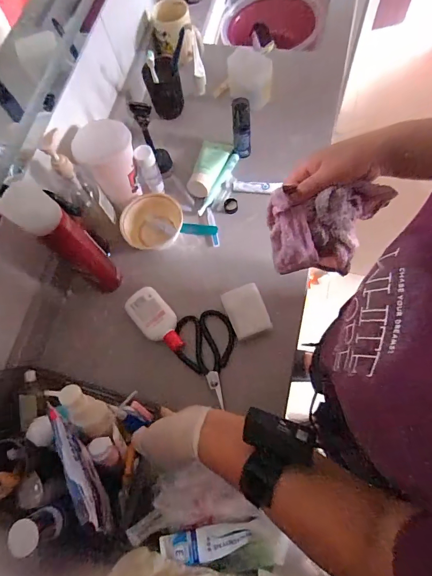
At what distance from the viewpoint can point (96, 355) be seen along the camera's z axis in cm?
62.1

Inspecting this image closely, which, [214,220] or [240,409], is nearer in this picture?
[240,409]

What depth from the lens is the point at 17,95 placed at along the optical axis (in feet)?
2.548

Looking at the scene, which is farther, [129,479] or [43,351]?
[43,351]

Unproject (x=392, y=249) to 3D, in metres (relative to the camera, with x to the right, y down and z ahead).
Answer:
(0.159, -0.035, 0.326)

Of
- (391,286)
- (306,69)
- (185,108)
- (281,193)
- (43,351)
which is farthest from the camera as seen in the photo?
(306,69)

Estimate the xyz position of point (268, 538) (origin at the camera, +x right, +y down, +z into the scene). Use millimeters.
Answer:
(68, 326, 470)

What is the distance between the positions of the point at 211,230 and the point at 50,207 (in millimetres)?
302

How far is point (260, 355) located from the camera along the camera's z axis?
0.611 meters

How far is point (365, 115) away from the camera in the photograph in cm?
207.2

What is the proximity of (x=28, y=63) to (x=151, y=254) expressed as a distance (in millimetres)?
510

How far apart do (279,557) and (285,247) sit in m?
0.404

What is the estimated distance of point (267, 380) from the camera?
59.2 cm

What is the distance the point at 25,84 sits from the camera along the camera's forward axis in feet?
2.551

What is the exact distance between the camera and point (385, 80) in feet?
6.673

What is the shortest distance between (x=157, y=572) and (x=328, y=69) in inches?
42.19

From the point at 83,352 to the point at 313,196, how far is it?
442mm

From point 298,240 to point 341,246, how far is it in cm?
6.6

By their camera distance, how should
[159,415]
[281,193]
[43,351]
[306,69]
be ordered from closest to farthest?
1. [281,193]
2. [159,415]
3. [43,351]
4. [306,69]

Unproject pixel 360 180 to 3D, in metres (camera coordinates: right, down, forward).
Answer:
(0.178, -0.132, 0.446)

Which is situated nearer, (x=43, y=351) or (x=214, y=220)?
(x=43, y=351)

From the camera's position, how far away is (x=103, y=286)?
640 mm

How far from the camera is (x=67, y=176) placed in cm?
55.6
